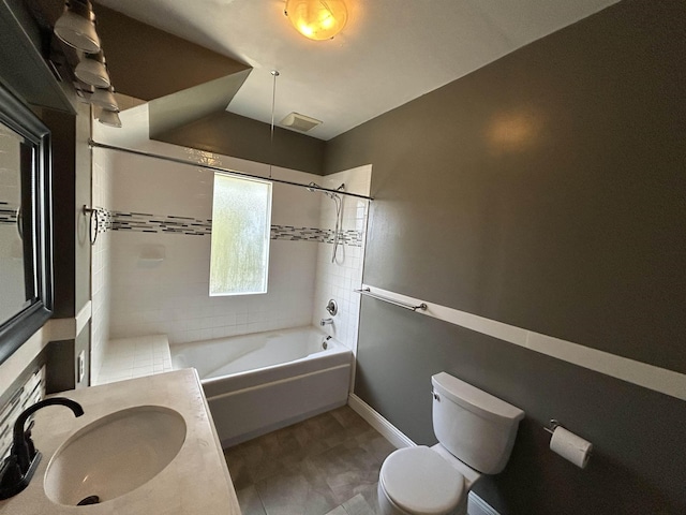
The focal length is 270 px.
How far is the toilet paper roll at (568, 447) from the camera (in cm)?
118.1
